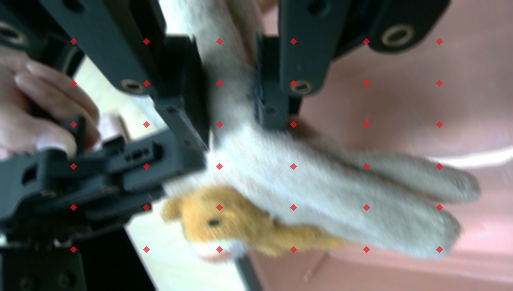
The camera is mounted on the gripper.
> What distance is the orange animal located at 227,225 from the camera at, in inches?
Roughly 4.8 in
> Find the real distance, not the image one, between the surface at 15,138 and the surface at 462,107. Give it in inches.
Roughly 9.8 in
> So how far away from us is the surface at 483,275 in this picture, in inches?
Roughly 6.9 in
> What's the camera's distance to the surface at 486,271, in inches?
Roughly 6.8 in
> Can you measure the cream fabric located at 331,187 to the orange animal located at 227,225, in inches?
Roughly 2.2 in
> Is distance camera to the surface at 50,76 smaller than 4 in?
No
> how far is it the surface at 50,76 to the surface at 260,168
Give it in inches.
Roughly 6.4 in
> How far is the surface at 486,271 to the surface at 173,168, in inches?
Roughly 8.3 in
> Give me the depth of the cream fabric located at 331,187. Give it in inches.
Roughly 3.5 in
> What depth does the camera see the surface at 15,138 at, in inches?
Roughly 5.4 in
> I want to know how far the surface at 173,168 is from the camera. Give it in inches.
Roughly 4.3 in
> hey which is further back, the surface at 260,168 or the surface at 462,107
The surface at 462,107
